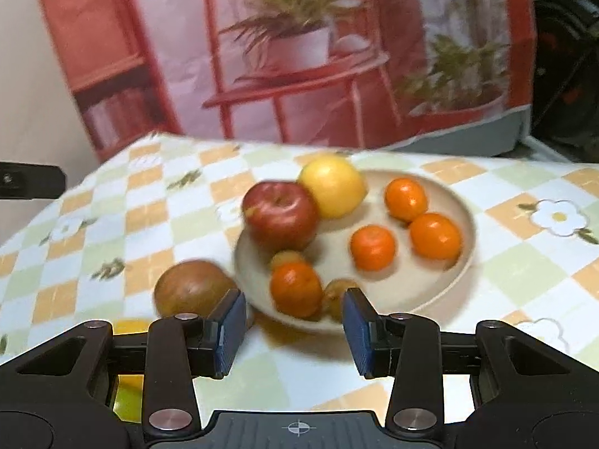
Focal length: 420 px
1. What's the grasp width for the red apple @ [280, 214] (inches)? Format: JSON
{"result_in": 2.3}
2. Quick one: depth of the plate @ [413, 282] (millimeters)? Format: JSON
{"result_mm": 294}
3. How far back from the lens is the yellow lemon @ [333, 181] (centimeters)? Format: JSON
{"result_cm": 35.4}
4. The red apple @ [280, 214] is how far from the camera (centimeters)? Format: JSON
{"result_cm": 31.8}
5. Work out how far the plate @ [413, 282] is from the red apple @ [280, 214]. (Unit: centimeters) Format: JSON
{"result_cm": 11.3}
